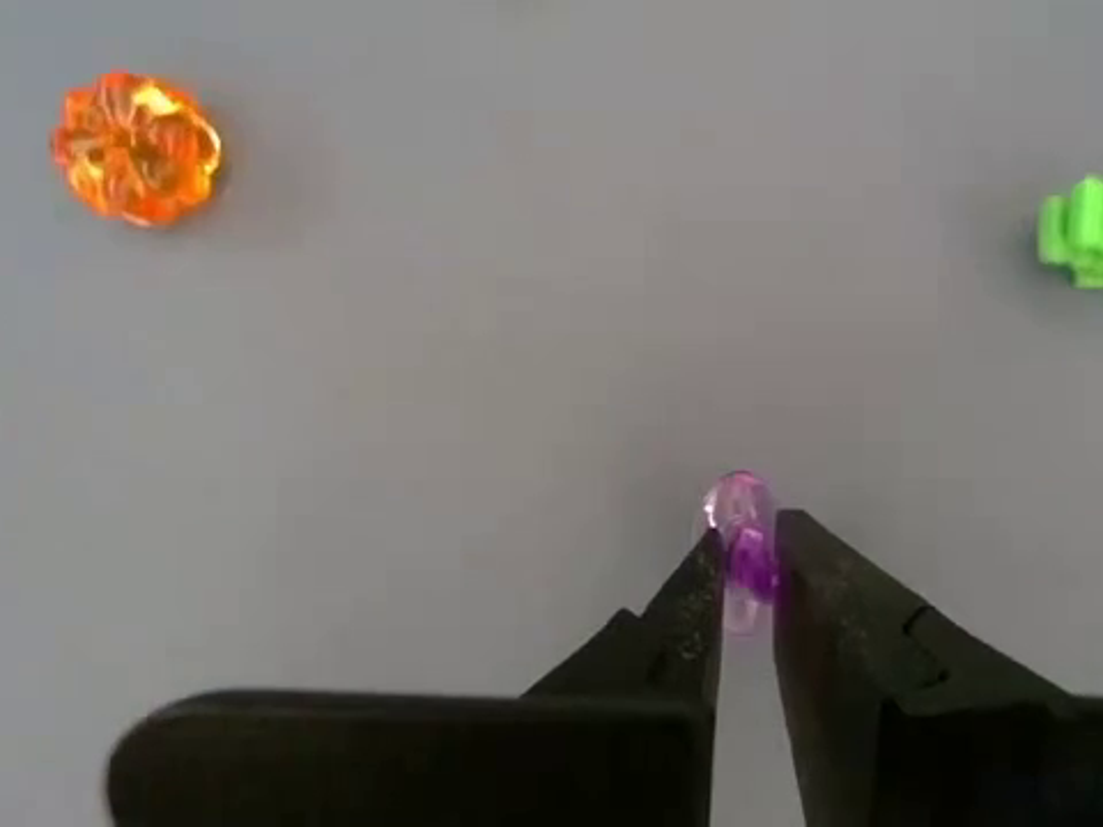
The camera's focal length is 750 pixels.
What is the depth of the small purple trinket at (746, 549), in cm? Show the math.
Actual size ≈ 2.3 cm
Opposite edges: (732, 474), (760, 619)
Size in the image = √((760 - 732)² + (619 - 474)²) = 148 px
Distance = focal length · actual size / size in the image = 750 · 2.3 / 148 = 11.7 cm
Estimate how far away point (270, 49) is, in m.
0.13
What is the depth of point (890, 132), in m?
0.12
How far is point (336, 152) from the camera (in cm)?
12.6
